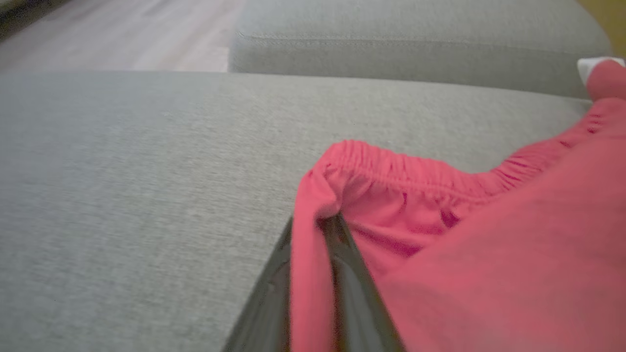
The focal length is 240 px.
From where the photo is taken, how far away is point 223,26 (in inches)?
41.70

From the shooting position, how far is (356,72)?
12.13 inches

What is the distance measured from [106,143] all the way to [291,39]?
9.95 inches

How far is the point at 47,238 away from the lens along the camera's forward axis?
0.110m

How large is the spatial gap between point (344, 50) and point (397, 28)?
0.221ft

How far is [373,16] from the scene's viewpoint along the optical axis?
293 mm

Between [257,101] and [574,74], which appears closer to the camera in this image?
[257,101]

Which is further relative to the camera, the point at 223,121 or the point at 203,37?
the point at 203,37

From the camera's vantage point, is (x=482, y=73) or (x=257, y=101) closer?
(x=257, y=101)

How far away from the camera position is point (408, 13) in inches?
11.29

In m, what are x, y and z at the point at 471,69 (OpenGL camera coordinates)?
(0.191, 0.153, -0.287)

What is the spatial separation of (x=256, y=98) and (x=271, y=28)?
20.7cm

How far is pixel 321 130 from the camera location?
0.492 ft

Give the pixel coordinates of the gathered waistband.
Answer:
(391, 166)

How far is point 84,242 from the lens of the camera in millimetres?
108

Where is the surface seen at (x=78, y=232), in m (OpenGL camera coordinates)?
(-0.111, -0.018, -0.111)

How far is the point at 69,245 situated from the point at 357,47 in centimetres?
32.6

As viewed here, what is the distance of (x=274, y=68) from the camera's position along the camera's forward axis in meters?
0.325
